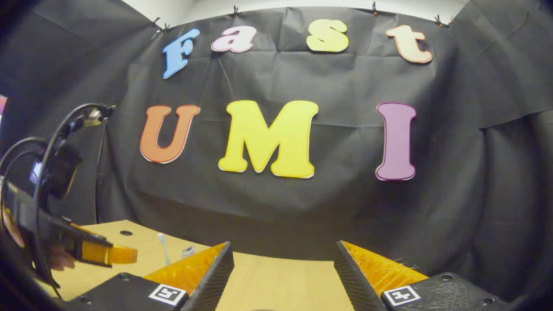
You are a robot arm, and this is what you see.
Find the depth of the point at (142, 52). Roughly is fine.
40 inches.

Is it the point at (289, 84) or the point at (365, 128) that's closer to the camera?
The point at (365, 128).

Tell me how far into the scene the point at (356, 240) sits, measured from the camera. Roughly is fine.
25 inches.

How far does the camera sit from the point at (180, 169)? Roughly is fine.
31 inches.

